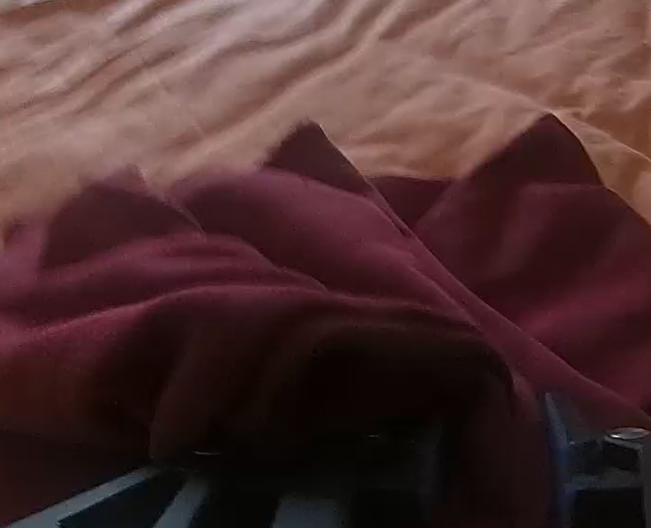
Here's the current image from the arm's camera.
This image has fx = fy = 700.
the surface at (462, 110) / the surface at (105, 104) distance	9.9 inches
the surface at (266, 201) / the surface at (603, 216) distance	5.0 inches
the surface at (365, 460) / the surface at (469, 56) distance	15.4 inches
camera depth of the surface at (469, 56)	17.5 inches
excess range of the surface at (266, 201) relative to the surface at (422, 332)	5.5 inches
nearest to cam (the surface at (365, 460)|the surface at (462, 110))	the surface at (365, 460)
